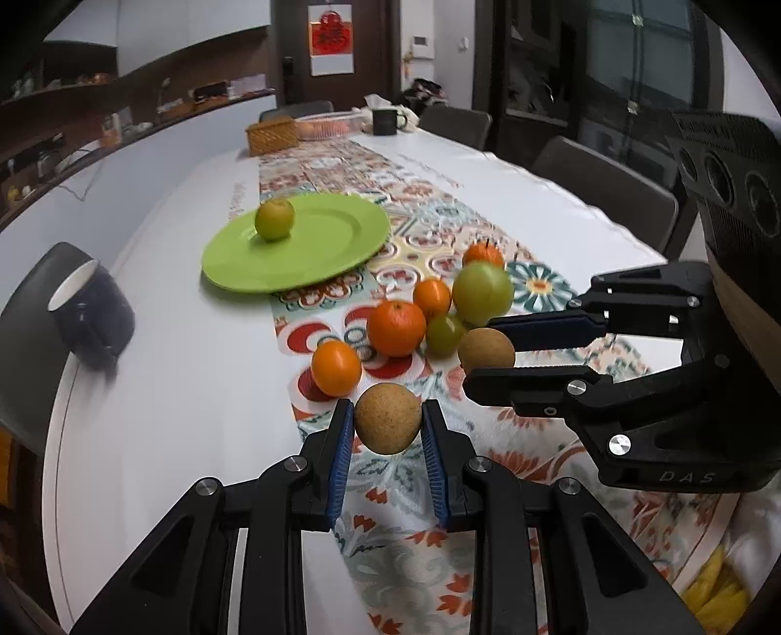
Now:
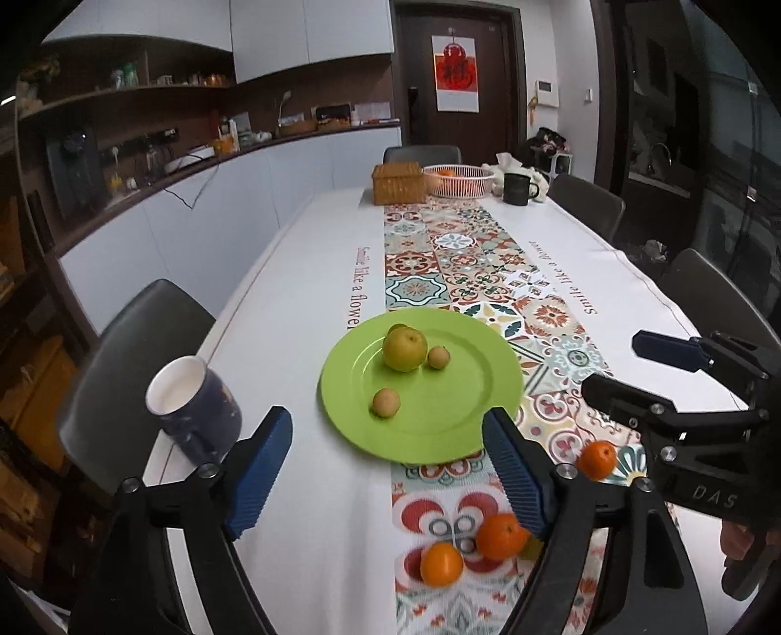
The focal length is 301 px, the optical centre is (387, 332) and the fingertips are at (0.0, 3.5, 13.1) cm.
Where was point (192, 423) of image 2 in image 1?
[86, 308]
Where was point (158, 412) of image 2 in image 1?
[56, 307]
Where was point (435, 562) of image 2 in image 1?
[327, 358]
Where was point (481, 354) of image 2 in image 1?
[349, 215]
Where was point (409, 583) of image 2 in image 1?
[310, 408]
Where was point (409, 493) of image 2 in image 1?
[292, 322]
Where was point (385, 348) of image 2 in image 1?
[256, 220]
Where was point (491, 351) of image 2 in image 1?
[358, 211]
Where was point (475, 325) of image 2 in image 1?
[340, 198]
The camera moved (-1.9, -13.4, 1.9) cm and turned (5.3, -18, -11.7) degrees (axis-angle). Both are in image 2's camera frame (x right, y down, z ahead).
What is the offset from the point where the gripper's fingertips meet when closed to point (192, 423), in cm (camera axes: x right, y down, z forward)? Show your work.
Same point in image 1: (86, 308)
Lens distortion: too large to triangulate
Depth by eye ≈ 22.5 cm
Right of the camera ≈ -18.0 cm
Down from the camera ≈ 8.4 cm
From the fingertips = (right, down, depth) - fingertips = (-18.0, 8.4, 22.5) - (0.0, 3.5, 13.1) = (-18.0, 4.9, 9.4) cm
If I closed now, would that point be between the fingertips? no
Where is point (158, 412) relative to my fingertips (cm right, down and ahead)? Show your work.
Same point in image 1: (56, 307)
Lens distortion: too large to triangulate
Depth by eye ≈ 21.4 cm
Right of the camera ≈ -21.4 cm
Down from the camera ≈ 7.5 cm
From the fingertips = (right, down, depth) - fingertips = (-21.4, 7.5, 21.4) - (0.0, 3.5, 13.1) = (-21.4, 4.0, 8.3) cm
If I closed now, would that point be between the fingertips? no
